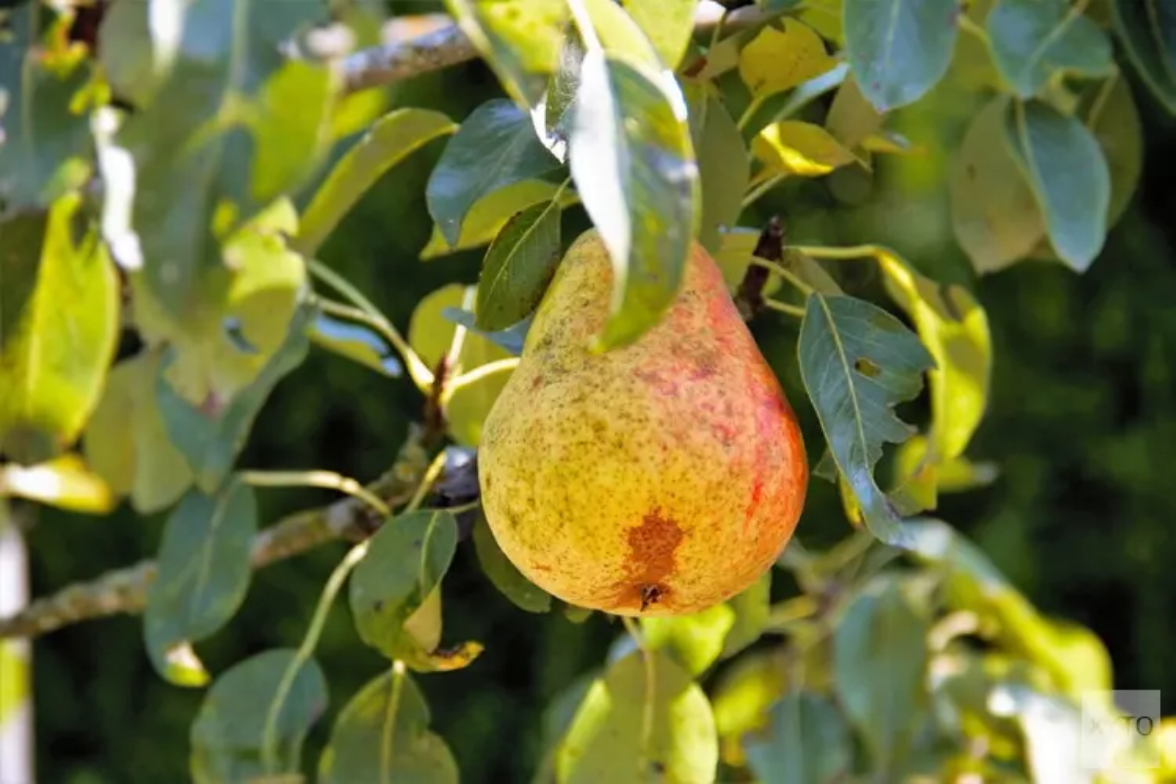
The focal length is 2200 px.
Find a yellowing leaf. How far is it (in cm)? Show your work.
Pixel: (800, 149)
Edge pixels: (753, 141), (853, 159)
Apparent span = sqrt((853 - 753)**2 + (159 - 141)**2) = 102 px
Physical span ~ 2.6 cm
Depth = focal length * physical span / apparent span = 2200 * 2.6 / 102 = 56.1 cm
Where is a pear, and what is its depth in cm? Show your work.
Pixel: (642, 449)
Edge pixels: (595, 232), (667, 612)
Apparent span = sqrt((667 - 595)**2 + (612 - 232)**2) = 387 px
Physical span ~ 8.3 cm
Depth = focal length * physical span / apparent span = 2200 * 8.3 / 387 = 47.2 cm
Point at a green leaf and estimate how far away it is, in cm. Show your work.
Pixel: (635, 187)
Edge pixels: (623, 61), (648, 328)
Apparent span = sqrt((648 - 623)**2 + (328 - 61)**2) = 268 px
Physical span ~ 4.9 cm
Depth = focal length * physical span / apparent span = 2200 * 4.9 / 268 = 40.2 cm
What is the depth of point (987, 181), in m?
0.705
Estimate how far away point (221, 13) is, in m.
0.406
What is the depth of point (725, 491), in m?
0.470
